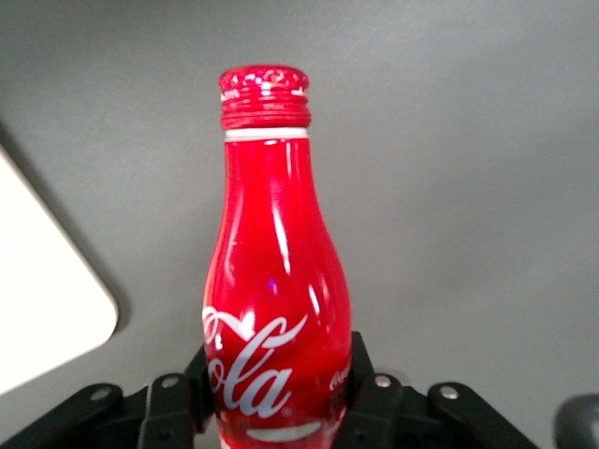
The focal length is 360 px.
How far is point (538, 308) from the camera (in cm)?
34.8
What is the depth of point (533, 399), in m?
0.377
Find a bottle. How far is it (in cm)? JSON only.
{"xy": [277, 313], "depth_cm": 10.1}
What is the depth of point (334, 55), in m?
0.285
